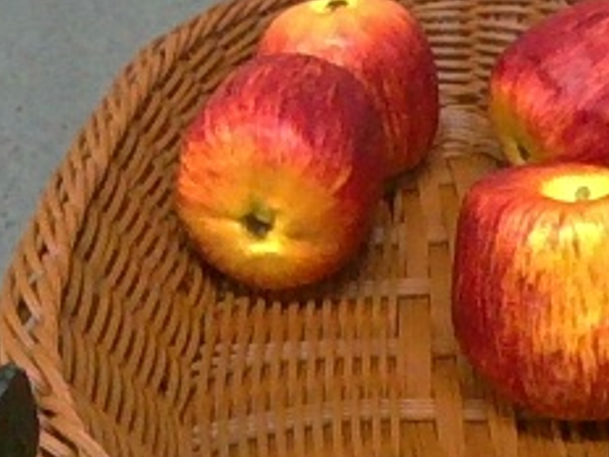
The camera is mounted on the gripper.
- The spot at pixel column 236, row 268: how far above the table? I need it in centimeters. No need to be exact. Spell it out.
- Three centimetres.
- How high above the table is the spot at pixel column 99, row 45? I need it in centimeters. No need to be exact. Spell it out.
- Zero centimetres.
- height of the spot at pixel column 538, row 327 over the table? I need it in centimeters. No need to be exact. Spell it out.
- Five centimetres.
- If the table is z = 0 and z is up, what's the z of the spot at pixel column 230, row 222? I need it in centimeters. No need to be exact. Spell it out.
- Four centimetres.
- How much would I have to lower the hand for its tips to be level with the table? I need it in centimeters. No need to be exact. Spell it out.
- Fifteen centimetres.
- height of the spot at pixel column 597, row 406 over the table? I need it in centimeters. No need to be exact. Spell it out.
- Three centimetres.
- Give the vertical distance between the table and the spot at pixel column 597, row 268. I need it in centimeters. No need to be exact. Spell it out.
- Seven centimetres.
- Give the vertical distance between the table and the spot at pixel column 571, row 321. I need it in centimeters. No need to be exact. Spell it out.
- Six centimetres.
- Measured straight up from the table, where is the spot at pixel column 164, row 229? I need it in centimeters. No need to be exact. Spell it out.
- Four centimetres.
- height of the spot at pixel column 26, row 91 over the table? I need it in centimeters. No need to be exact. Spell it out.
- Zero centimetres.
